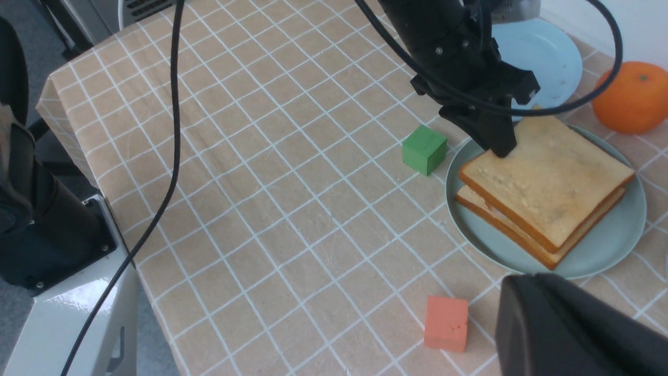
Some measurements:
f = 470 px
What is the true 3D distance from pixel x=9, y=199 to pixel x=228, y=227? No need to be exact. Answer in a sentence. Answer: The actual distance between pixel x=9, y=199 and pixel x=228, y=227 is close to 20 centimetres.
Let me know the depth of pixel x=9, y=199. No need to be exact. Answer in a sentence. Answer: From the lens, pixel x=9, y=199 is about 39 centimetres away.
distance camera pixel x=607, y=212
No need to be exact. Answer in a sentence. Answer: In camera coordinates, pixel x=607, y=212 has a depth of 46 centimetres.
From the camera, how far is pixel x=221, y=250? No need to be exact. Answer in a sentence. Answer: Seen from the camera, pixel x=221, y=250 lies at a depth of 51 centimetres.
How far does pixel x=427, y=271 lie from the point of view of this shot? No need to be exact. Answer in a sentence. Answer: The z-distance from the camera to pixel x=427, y=271 is 46 centimetres.
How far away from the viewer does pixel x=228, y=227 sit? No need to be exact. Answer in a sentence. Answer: From the viewpoint of this photo, pixel x=228, y=227 is 52 centimetres away.
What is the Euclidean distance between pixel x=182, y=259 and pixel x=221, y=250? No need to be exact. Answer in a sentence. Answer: The estimated distance from pixel x=221, y=250 to pixel x=182, y=259 is 4 centimetres.
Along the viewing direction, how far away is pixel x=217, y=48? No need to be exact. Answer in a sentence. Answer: The estimated depth of pixel x=217, y=48 from the camera is 69 centimetres.
